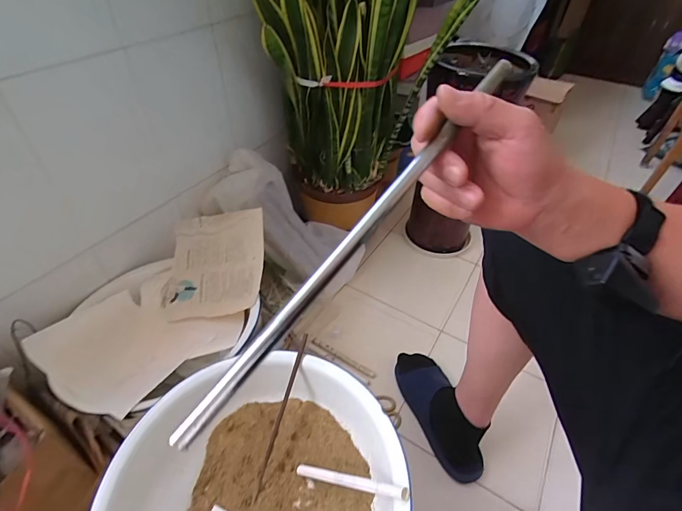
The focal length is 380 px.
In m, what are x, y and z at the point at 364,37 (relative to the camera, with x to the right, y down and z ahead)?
(0.048, -0.441, 0.758)

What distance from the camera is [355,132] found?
34.90 inches

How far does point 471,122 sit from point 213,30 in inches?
28.72

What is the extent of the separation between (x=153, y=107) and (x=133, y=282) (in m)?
0.356

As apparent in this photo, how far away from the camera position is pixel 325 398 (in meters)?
0.574

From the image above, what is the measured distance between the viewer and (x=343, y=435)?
551mm

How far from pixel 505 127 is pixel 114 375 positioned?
0.657 meters

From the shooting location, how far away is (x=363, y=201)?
1065 mm

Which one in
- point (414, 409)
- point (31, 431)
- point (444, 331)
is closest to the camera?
point (31, 431)

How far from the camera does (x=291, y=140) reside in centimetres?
101.3

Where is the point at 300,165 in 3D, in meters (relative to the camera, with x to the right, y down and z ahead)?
(-0.116, -0.259, 1.080)

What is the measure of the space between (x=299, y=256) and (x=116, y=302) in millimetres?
440

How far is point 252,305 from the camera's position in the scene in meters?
0.683

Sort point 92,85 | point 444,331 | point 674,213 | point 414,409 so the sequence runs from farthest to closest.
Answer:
1. point 444,331
2. point 414,409
3. point 92,85
4. point 674,213

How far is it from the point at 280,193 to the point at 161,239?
337mm

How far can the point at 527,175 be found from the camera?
0.280 m

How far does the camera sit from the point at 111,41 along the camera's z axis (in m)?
0.645

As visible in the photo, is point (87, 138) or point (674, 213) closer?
point (674, 213)

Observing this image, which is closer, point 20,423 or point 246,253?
point 20,423

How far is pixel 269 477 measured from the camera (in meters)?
0.526

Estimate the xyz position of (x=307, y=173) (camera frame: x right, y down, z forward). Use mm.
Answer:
(-95, -231, 1054)

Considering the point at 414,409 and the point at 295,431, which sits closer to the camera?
the point at 295,431

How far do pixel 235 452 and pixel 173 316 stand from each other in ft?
0.990
